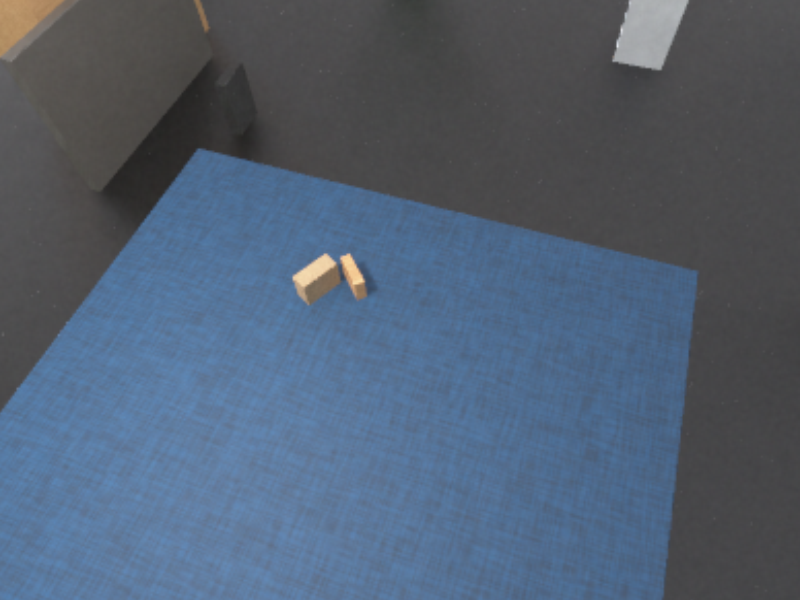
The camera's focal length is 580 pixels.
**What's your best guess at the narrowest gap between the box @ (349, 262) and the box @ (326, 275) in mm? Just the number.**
12

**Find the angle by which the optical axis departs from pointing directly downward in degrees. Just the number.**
33

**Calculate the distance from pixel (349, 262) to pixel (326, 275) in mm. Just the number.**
47

